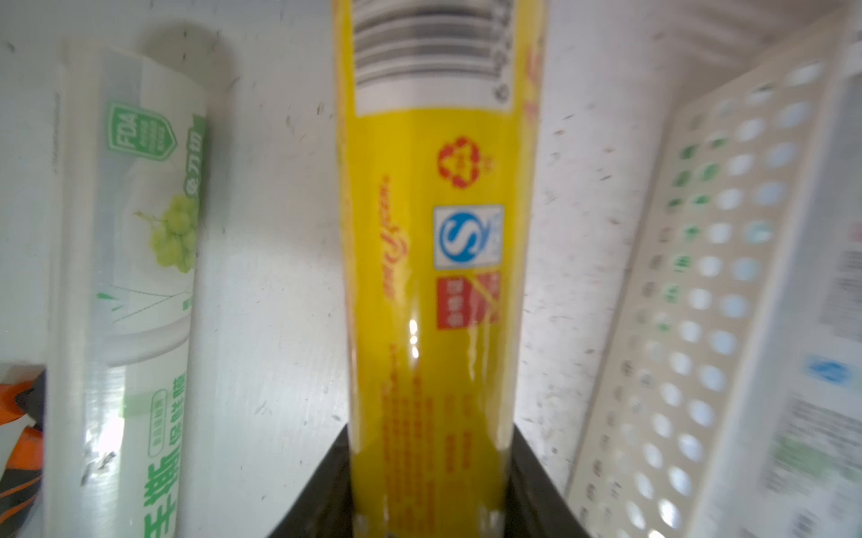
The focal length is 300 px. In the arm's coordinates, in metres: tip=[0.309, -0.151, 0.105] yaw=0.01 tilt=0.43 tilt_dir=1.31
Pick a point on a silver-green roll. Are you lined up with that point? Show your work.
Silver-green roll: at (134, 261)
Going straight down, the gripper lands at: (430, 438)
Error right in the picture ~ -0.118 m
Error up in the picture ~ 0.051 m
Picture right, in the arm's axes = (cos(yaw), sin(yaw)) = (cos(0.01), sin(0.01)) = (1.000, 0.010)
Picture up, in the arm's axes = (-sin(yaw), cos(yaw)) = (-0.010, 1.000)
Move = error right * picture right + error up * picture up = -0.118 * (1.000, 0.010) + 0.051 * (-0.010, 1.000) = (-0.119, 0.050) m
Target = tip + move = (0.309, -0.151) + (-0.119, 0.050) = (0.190, -0.101) m
Distance to move = sqrt((-0.119)**2 + 0.050**2) = 0.129 m
Lined up (within 0.02 m)? 0.129 >= 0.02, so no
